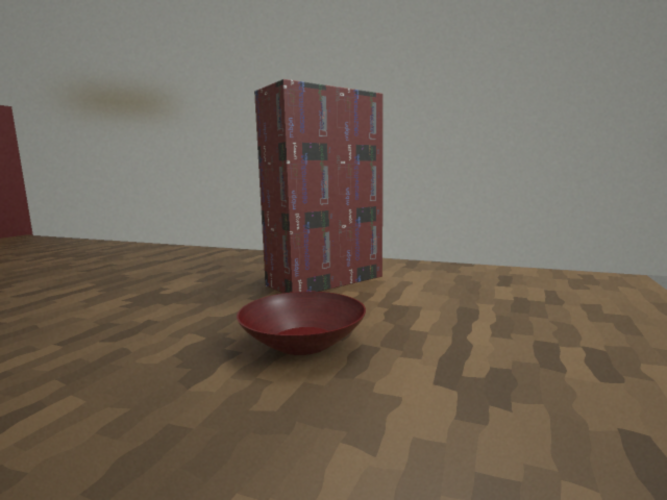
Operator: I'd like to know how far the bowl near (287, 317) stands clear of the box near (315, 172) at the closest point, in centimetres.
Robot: 6.2
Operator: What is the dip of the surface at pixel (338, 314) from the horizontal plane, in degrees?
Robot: 43
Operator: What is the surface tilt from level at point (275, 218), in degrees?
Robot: 90
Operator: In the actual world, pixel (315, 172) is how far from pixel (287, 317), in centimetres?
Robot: 14.9
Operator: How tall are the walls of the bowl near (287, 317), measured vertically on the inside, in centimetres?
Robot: 2.2
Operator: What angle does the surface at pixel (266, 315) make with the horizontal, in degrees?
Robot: 45
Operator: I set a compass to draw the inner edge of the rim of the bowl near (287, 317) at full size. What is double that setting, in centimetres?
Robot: 8.7
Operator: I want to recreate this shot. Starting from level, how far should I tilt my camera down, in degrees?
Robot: 11
